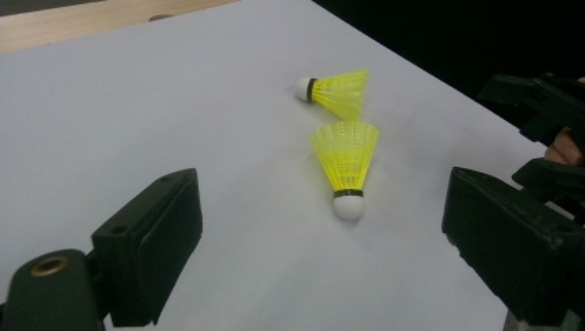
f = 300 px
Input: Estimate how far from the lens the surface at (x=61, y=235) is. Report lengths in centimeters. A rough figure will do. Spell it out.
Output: Twenty-one centimetres.
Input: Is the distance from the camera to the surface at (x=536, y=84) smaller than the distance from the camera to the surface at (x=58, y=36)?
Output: Yes.
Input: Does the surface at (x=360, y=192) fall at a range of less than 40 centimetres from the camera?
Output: Yes.
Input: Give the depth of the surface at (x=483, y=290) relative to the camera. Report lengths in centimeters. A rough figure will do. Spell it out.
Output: Twenty-six centimetres.
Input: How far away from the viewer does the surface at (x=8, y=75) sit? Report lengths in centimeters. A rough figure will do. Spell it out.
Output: Twenty-seven centimetres.
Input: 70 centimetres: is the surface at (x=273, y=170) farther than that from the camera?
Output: No.
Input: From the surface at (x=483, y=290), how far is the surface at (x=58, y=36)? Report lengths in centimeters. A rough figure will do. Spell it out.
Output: Fifty-three centimetres.
